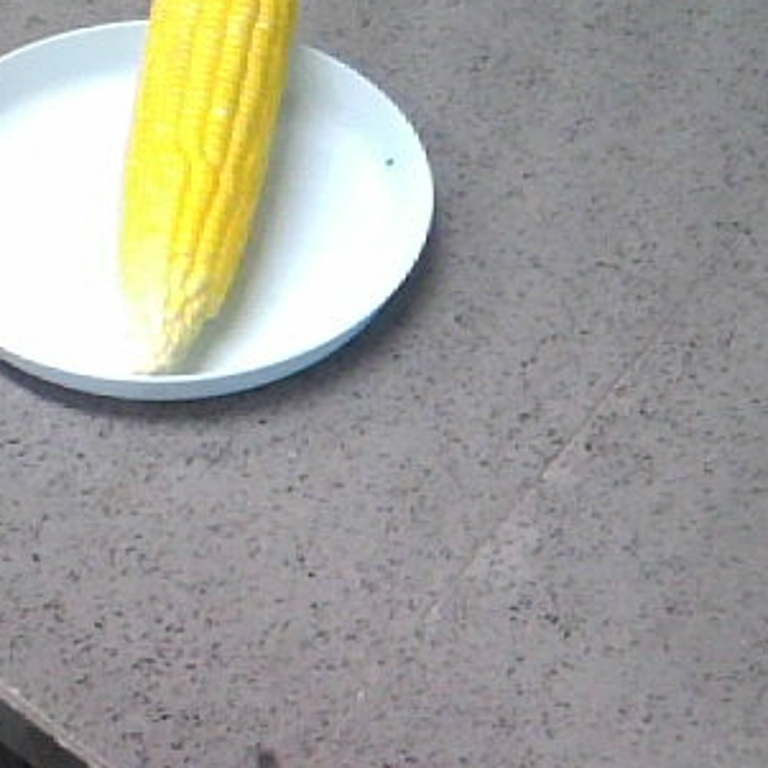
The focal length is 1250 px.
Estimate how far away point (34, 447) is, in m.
0.40
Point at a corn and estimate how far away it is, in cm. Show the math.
Location: (223, 19)
Endpoints: (129, 153), (262, 176)
Apparent span = √((262 - 129)² + (176 - 153)²) = 135 px
True span ≈ 4.5 cm
Depth = focal length · true span / apparent span = 1250 · 4.5 / 135 = 41.7 cm
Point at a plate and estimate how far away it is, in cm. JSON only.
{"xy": [11, 164], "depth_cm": 46.8}
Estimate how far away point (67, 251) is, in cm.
44.3
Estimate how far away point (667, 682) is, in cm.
35.1
